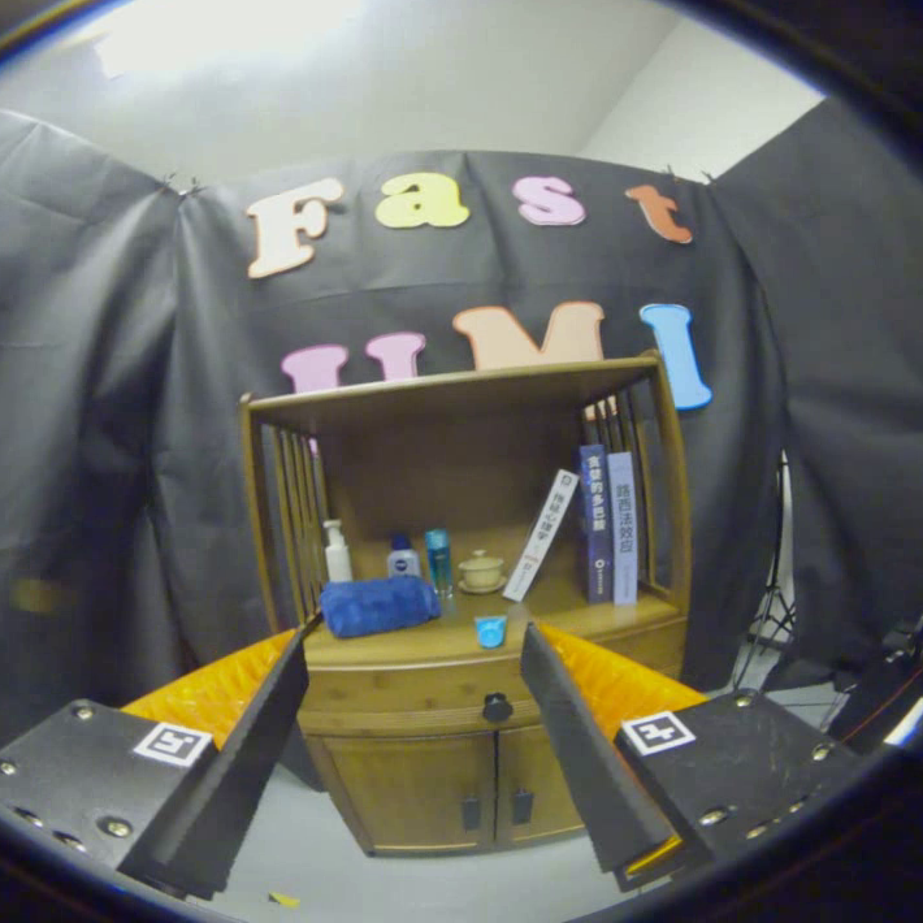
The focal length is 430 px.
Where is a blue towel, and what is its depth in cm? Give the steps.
Position in the image: (372, 606)
Opposite edges: (322, 611), (438, 600)
Apparent span = √((438 - 322)² + (611 - 600)²) = 117 px
Actual span ≈ 17.3 cm
Depth = focal length × actual span / apparent span = 430 × 17.3 / 117 = 63.6 cm
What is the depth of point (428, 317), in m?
0.867
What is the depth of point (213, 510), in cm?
83.5
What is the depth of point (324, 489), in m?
0.823
